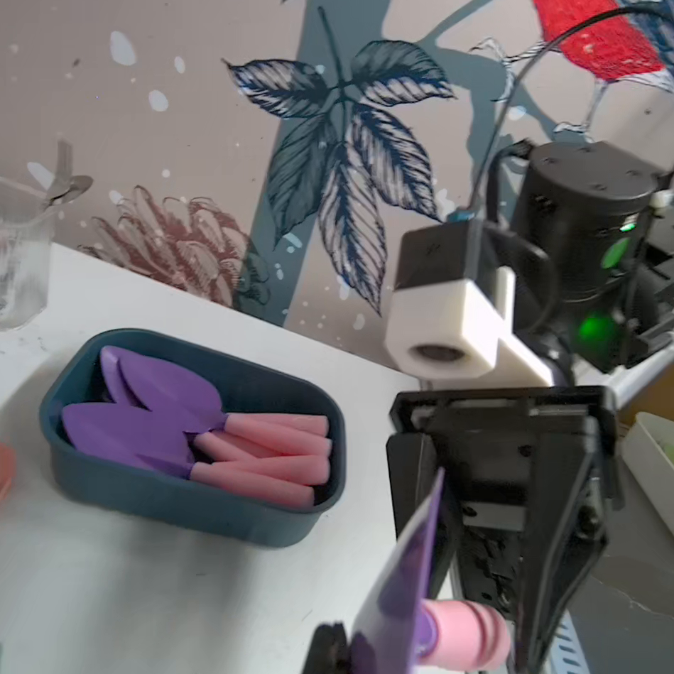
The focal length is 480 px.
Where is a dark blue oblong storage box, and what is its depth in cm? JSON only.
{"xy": [185, 503], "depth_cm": 36.4}
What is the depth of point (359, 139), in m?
0.63
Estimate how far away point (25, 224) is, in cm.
45.6
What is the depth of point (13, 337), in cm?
48.4
